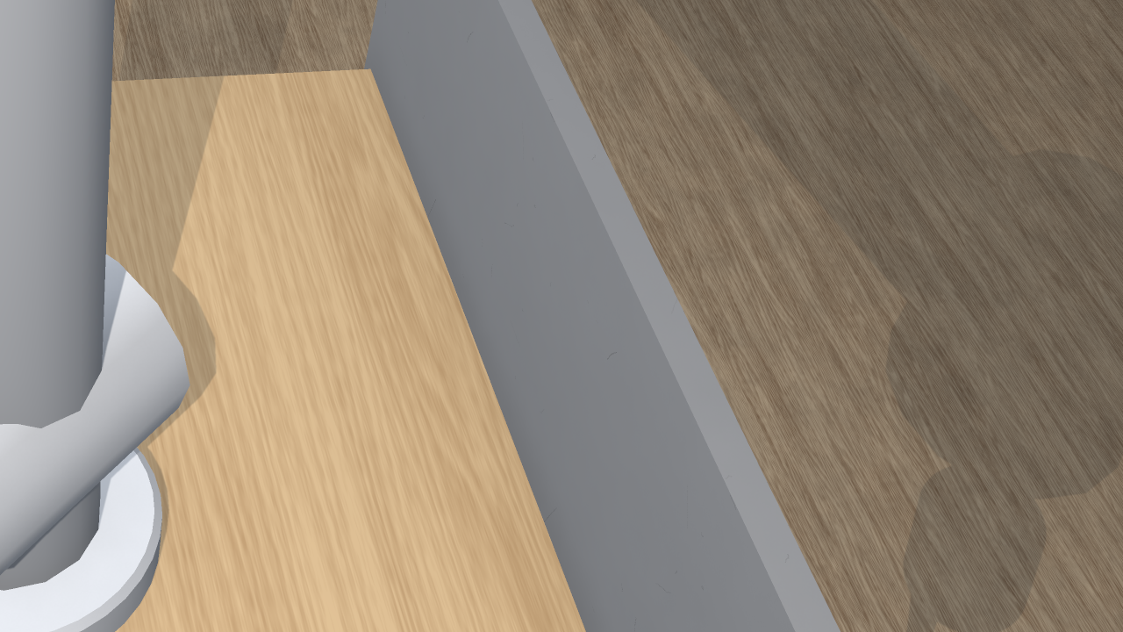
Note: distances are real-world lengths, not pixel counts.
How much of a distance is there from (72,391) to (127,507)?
15.3cm

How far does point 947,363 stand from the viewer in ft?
6.182

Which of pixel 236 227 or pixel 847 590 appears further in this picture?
pixel 847 590

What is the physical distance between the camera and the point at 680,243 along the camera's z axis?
1.895m

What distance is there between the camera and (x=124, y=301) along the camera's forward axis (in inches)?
23.86

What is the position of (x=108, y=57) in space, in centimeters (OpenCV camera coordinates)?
(-14.8, -8.4, 45.4)

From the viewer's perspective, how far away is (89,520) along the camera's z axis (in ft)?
2.199

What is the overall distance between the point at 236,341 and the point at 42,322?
311 mm

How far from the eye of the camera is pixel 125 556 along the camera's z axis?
68.9 centimetres

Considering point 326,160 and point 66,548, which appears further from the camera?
point 326,160

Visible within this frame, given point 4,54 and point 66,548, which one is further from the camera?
point 66,548

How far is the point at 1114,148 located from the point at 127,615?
2.007 m

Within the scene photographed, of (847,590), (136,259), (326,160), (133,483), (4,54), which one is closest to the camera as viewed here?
(4,54)

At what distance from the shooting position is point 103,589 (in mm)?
675

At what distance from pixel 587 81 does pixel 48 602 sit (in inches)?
59.13

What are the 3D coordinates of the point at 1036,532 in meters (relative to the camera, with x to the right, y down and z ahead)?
(0.595, 0.271, 1.740)

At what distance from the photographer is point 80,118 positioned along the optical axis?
45.3 cm

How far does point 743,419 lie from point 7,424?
4.130 ft

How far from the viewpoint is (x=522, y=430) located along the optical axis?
32.26 inches

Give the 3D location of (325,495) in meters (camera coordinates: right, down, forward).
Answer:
(-0.133, 0.101, 0.779)

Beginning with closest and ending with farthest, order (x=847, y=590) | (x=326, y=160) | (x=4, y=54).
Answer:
(x=4, y=54)
(x=326, y=160)
(x=847, y=590)

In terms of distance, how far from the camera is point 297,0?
2.002 meters
